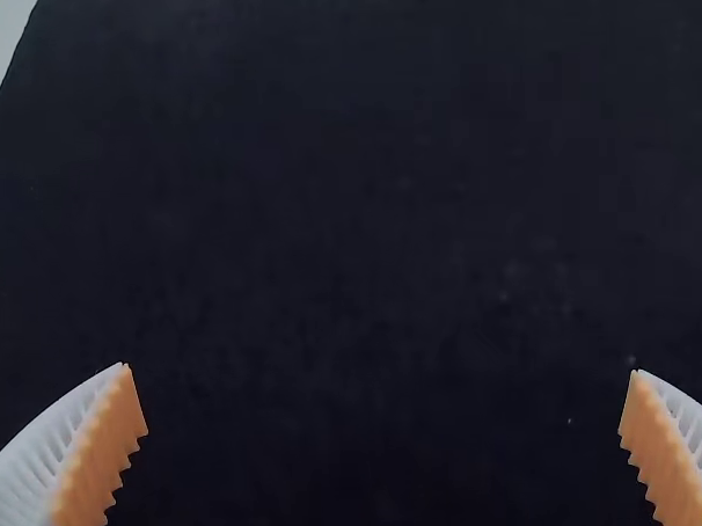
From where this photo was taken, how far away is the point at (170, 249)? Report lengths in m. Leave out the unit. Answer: 0.254
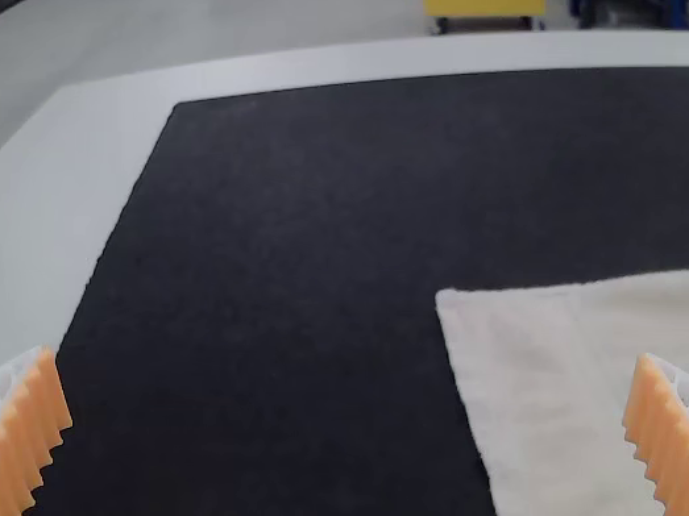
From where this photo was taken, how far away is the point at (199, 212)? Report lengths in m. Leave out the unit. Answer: 0.604
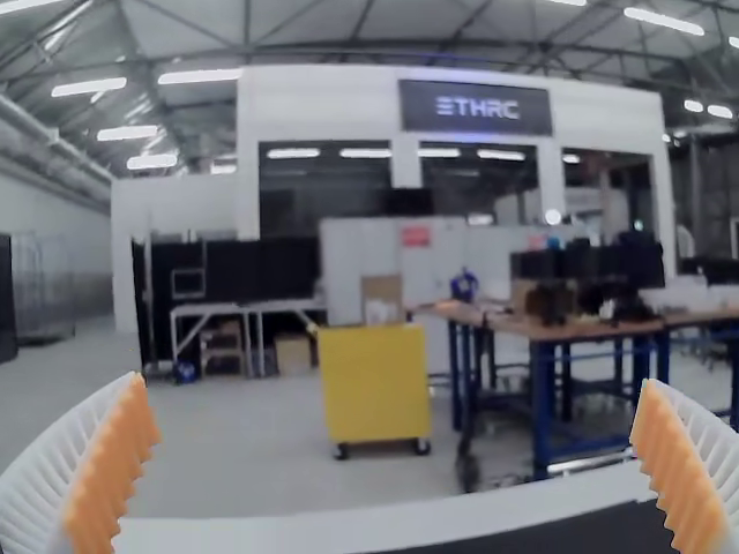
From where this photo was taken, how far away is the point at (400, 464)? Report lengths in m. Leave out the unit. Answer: 4.093
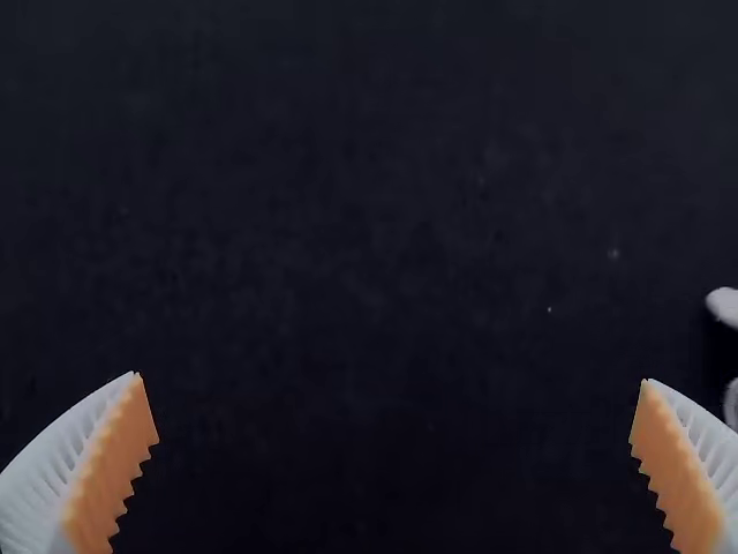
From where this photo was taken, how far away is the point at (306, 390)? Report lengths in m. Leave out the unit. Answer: 0.190
